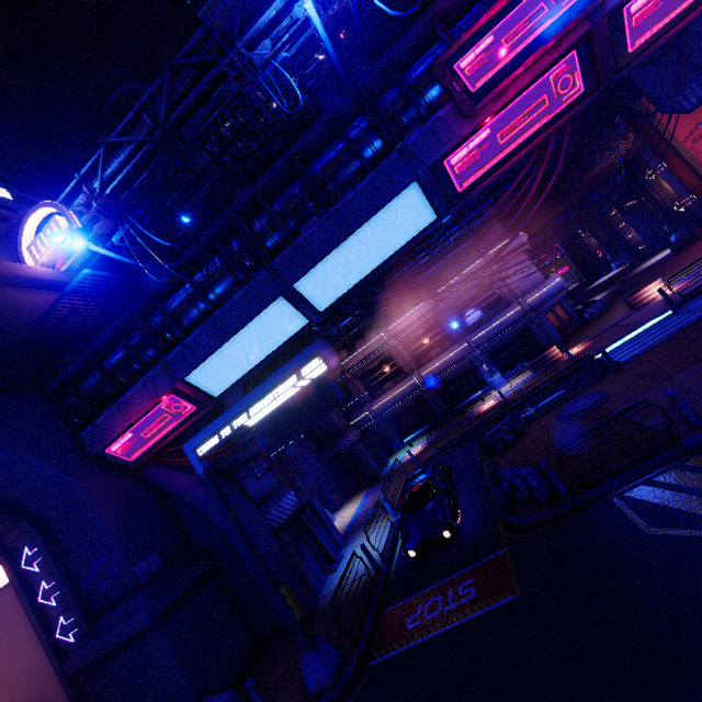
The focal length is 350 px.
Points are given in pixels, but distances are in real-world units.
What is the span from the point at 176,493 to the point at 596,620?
1363 centimetres

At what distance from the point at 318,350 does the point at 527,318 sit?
23228mm

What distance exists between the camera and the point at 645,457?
9008 mm

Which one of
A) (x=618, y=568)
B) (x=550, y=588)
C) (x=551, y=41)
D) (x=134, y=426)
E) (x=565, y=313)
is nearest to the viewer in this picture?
(x=618, y=568)

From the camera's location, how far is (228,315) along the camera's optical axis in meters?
11.1

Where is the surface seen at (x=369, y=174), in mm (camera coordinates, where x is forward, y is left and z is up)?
(9758, -503, 4894)

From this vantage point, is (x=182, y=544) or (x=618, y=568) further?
(x=182, y=544)

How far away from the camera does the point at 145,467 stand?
14.2 metres

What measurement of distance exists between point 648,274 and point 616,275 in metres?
12.5

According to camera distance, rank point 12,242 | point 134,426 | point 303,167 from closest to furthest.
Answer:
point 303,167
point 134,426
point 12,242

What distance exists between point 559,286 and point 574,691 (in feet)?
89.7

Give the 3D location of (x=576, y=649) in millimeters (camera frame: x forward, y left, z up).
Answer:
(6004, -3856, -5113)

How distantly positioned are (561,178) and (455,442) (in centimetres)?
2542

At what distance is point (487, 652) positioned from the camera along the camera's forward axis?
23.2ft

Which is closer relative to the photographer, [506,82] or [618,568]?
[618,568]

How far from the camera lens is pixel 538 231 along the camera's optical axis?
37156mm

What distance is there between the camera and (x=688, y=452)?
8.51 metres

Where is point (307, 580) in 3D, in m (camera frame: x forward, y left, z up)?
(14.08, 1.74, -9.22)

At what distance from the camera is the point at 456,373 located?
29.3 meters

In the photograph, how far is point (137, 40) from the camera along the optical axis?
52.2 meters

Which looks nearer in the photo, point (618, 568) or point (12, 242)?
point (618, 568)

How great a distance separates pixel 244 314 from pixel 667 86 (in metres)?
20.0

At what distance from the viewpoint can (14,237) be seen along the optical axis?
20.1m
